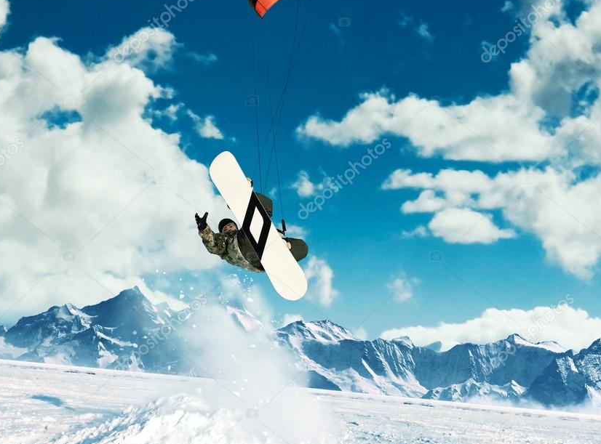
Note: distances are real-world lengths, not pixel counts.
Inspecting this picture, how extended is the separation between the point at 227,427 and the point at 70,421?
71.1ft

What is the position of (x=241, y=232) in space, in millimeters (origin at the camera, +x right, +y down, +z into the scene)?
(-1426, 261, 11736)

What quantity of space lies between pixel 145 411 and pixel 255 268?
3114 cm

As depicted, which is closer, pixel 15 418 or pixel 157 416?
pixel 157 416

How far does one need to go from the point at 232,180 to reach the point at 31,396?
7290 centimetres

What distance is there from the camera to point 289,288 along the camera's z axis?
39.8 feet

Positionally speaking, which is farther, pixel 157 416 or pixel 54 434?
pixel 54 434

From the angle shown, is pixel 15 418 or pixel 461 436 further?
pixel 461 436

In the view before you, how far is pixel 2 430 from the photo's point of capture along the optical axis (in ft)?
142

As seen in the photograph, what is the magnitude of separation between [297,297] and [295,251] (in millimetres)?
1158

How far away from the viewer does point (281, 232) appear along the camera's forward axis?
11.8 metres

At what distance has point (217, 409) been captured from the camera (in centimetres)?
4032

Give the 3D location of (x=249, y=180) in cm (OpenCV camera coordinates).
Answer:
(-127, -105, 1228)

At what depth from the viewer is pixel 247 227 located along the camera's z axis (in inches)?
458

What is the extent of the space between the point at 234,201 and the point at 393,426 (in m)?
72.4

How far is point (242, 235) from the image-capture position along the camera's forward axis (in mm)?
11705

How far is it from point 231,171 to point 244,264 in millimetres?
2437

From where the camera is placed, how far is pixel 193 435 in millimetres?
33915

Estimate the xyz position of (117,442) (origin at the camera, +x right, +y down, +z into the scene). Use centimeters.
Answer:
(-1169, 1407, 3136)

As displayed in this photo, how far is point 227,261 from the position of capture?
487 inches

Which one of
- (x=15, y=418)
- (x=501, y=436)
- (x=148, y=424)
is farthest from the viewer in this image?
(x=501, y=436)

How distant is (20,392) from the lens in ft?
244

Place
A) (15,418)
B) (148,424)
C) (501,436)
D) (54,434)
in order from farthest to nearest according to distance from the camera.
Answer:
(501,436) > (15,418) > (54,434) > (148,424)
